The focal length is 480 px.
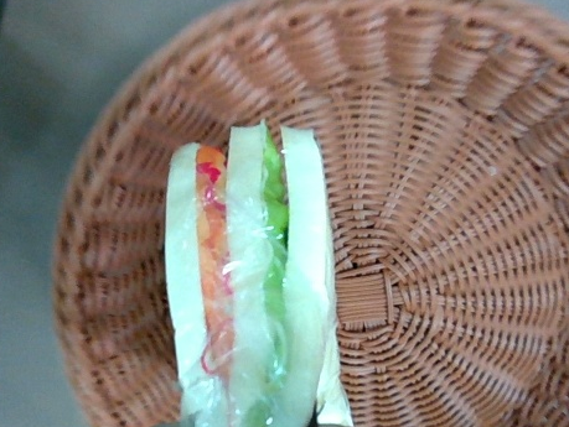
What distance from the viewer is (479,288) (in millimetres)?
240

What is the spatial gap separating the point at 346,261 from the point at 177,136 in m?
0.106

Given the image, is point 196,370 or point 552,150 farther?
point 552,150

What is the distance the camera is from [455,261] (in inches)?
9.57

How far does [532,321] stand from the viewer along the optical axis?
240mm

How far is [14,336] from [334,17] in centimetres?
26.2

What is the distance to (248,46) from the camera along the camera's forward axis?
212 millimetres

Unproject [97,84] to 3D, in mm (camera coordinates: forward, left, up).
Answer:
(269, 101, 69)

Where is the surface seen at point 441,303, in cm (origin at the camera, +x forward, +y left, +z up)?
(24.7, -8.3, -4.8)

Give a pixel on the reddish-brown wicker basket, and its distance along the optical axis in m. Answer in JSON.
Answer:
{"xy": [486, 255], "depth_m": 0.239}

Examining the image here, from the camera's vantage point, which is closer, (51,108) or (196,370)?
(196,370)

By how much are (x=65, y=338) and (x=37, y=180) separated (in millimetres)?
98

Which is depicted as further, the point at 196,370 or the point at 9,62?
the point at 9,62

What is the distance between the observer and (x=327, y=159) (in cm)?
24.7

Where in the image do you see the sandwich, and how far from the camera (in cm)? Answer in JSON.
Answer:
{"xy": [248, 317], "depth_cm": 12.8}

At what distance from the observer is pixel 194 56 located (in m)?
0.207

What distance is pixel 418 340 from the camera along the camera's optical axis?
0.833 feet

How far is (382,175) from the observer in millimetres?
245

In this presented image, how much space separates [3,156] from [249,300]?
0.220 meters
